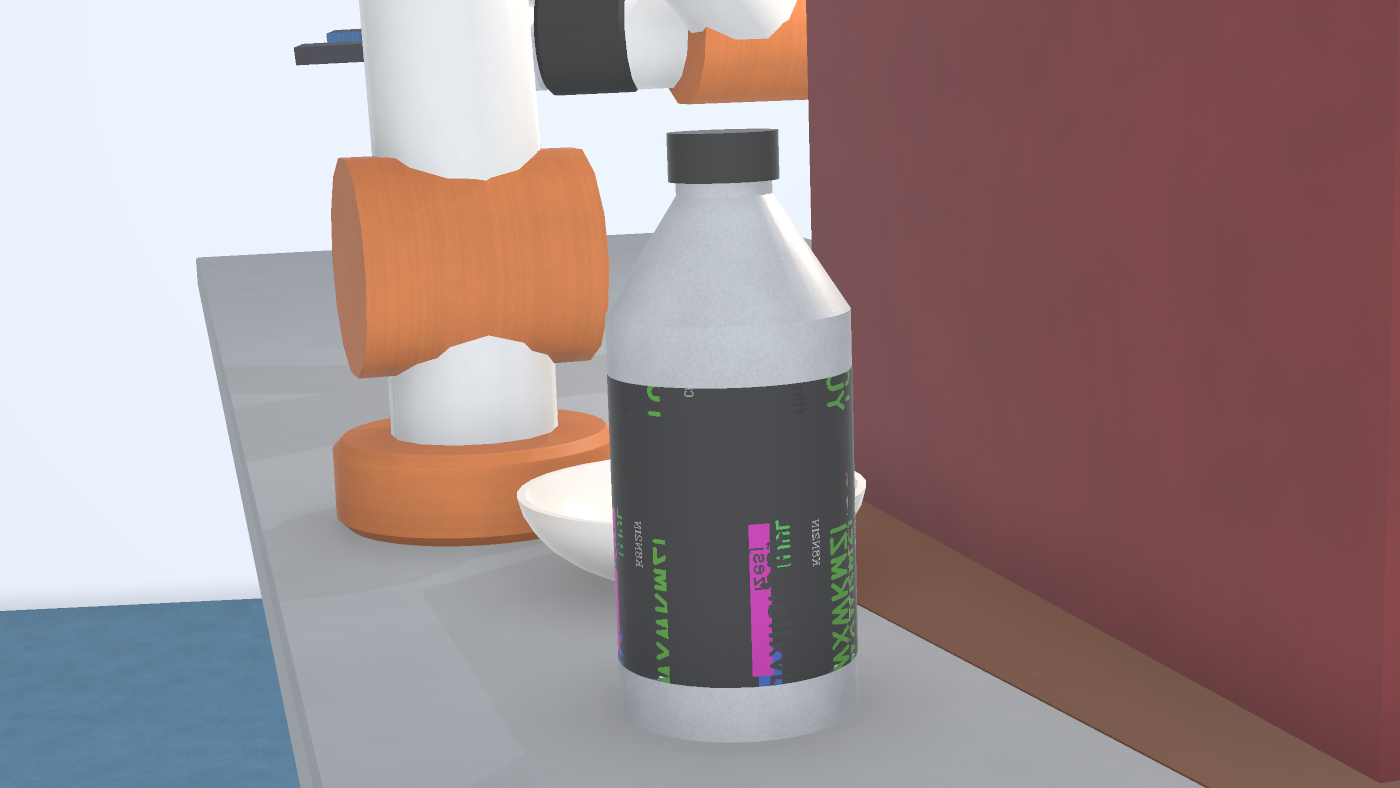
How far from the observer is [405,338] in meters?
0.758

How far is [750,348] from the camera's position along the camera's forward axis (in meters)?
0.516

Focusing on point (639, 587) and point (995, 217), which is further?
point (995, 217)

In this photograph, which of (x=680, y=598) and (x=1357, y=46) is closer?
(x=1357, y=46)

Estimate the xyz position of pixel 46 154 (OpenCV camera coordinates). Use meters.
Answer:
(-1.170, -0.429, 3.611)

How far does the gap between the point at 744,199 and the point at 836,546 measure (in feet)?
0.313

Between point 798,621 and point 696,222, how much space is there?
108 millimetres

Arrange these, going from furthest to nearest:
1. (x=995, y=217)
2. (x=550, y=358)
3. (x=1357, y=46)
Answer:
(x=550, y=358) → (x=995, y=217) → (x=1357, y=46)

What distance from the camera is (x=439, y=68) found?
2.500 feet

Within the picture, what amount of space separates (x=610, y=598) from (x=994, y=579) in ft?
0.428

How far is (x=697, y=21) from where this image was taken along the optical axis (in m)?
1.054

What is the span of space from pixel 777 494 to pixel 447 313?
26.6 cm

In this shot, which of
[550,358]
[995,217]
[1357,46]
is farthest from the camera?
[550,358]

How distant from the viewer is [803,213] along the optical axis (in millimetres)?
3723

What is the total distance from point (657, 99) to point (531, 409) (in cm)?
293.7

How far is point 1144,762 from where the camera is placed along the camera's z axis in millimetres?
508

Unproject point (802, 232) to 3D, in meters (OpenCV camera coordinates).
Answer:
(0.189, -0.299, 3.728)

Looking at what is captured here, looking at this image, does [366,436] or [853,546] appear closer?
[853,546]

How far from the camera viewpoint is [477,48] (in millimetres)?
765

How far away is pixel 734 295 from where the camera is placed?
51.8cm

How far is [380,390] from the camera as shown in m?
1.137

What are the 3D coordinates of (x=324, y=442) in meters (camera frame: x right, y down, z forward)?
(-0.183, 0.024, 0.983)

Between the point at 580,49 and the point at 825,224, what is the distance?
0.314m
